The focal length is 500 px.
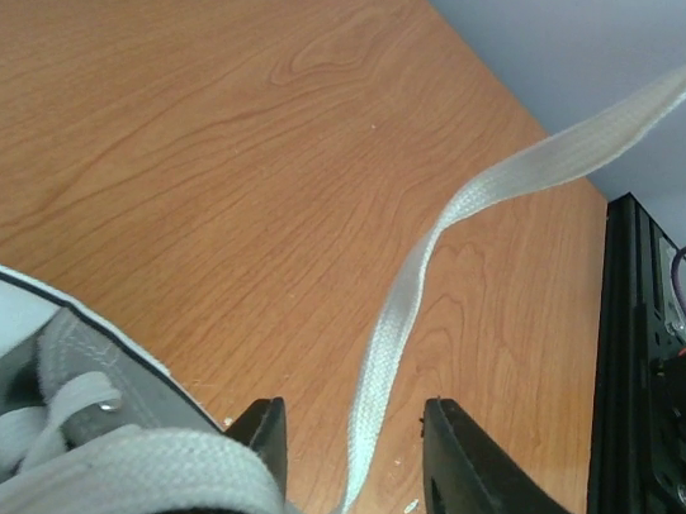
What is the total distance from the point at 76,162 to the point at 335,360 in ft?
0.47

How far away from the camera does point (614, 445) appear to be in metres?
0.35

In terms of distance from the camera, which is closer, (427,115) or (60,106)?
(60,106)

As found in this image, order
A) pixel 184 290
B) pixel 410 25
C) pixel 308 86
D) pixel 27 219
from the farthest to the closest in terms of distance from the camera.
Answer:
pixel 410 25
pixel 308 86
pixel 184 290
pixel 27 219

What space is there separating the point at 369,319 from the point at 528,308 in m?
0.16

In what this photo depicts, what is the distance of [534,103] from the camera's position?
620 millimetres

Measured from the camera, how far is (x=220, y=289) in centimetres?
22.0

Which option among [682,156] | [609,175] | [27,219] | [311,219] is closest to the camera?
[27,219]

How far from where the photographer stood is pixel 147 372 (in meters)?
0.15

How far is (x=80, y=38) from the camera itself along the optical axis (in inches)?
9.46

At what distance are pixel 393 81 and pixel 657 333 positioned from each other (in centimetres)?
33.6

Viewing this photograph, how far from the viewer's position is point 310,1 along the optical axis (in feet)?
1.28

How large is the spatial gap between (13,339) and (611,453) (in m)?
0.37

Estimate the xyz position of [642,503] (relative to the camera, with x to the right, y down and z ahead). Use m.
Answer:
(0.200, 0.165, 0.325)

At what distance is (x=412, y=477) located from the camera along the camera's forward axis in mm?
232

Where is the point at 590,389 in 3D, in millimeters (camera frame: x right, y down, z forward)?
(183, 98, 361)

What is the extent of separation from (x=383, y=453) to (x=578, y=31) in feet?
1.78

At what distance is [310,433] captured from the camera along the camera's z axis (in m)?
0.21

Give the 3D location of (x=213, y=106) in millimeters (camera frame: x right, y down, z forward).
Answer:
(-71, -82, 272)

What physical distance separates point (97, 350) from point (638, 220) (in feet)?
2.13

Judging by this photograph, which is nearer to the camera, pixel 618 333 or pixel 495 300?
pixel 495 300

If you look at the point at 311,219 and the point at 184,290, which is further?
the point at 311,219

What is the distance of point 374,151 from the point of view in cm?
34.3
